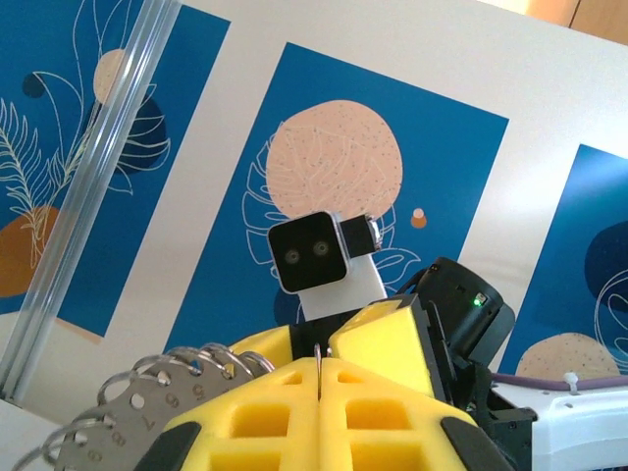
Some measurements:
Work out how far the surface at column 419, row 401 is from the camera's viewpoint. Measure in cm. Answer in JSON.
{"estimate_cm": 6.9}

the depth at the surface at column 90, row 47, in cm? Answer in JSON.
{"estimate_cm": 59.9}

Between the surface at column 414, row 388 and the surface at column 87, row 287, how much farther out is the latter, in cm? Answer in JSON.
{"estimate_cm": 56.6}

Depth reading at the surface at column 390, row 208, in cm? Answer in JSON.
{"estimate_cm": 66.7}

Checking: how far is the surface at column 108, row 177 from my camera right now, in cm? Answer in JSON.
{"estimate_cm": 69.7}

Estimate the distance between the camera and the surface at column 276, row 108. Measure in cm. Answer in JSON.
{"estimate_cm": 69.0}

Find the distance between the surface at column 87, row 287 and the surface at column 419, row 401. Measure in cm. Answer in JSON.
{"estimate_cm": 76.0}

